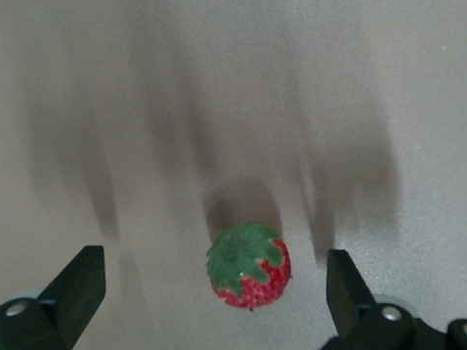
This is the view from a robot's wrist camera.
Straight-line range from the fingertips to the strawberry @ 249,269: 2.7 cm.
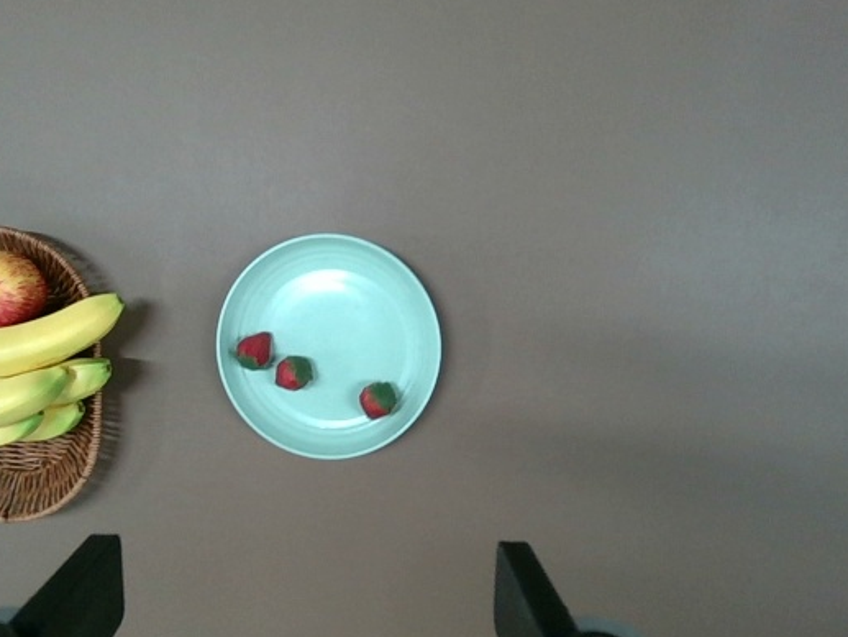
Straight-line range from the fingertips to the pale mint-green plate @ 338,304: 42.2 cm.
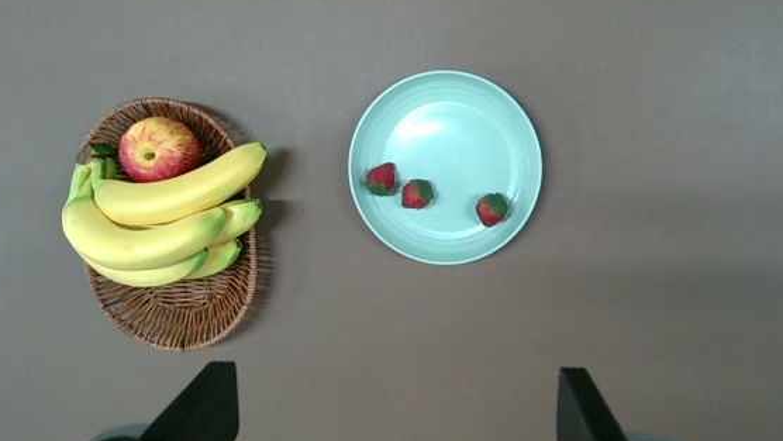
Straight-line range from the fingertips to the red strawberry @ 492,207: 39.8 cm.
